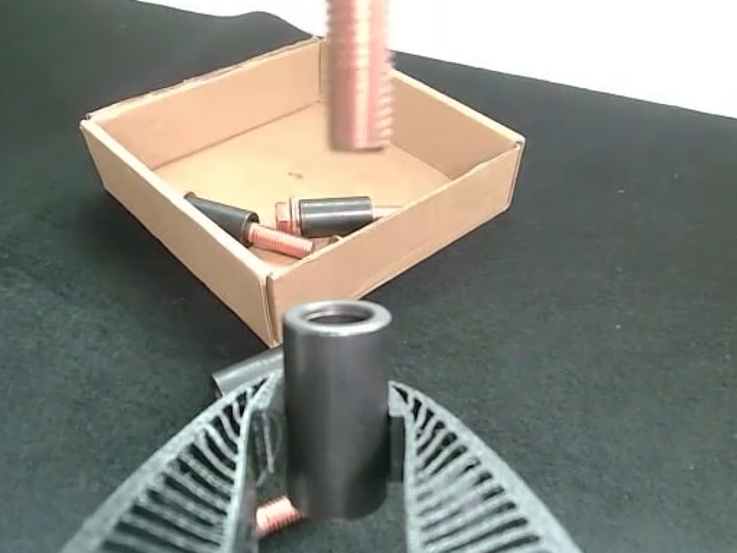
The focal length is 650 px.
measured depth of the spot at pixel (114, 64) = 485 mm
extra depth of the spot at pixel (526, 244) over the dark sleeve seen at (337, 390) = 236 mm
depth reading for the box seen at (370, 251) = 286 mm
